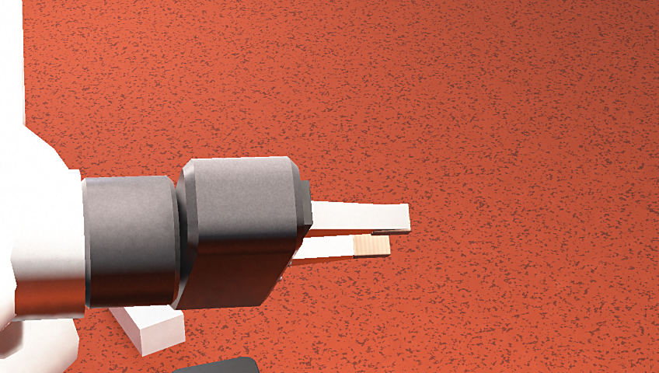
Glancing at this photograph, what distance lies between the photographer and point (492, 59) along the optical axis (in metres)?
1.742

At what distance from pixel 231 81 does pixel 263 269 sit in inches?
36.32

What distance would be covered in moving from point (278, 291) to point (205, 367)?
0.130 m

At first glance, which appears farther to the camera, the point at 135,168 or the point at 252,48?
the point at 252,48

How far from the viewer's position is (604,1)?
6.095 feet

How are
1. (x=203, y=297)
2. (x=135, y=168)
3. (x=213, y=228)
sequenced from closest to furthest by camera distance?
1. (x=213, y=228)
2. (x=203, y=297)
3. (x=135, y=168)

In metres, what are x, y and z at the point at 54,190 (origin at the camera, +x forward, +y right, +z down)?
(0.784, -0.144, 0.002)

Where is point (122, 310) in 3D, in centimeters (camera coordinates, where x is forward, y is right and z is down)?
(133.5, -18.4, 11.0)

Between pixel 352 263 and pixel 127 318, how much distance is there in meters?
0.229

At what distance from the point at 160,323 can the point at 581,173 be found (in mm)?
492

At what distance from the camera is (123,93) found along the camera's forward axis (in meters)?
1.682

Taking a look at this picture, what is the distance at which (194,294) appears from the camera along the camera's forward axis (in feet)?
2.754

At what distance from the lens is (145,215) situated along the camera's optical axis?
0.789 m

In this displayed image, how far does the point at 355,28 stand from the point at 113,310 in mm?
582

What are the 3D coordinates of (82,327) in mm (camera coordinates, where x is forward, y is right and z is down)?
(1354, -223, 127)

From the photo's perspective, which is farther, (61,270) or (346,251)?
(346,251)

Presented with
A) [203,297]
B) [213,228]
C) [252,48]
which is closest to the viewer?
[213,228]

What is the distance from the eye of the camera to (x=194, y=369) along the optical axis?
129.6 centimetres

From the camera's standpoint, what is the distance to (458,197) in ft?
4.977

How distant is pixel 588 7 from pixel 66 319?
93.3 cm

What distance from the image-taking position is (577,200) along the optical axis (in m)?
1.512

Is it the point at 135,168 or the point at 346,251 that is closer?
the point at 346,251

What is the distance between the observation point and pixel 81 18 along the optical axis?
1.825 m
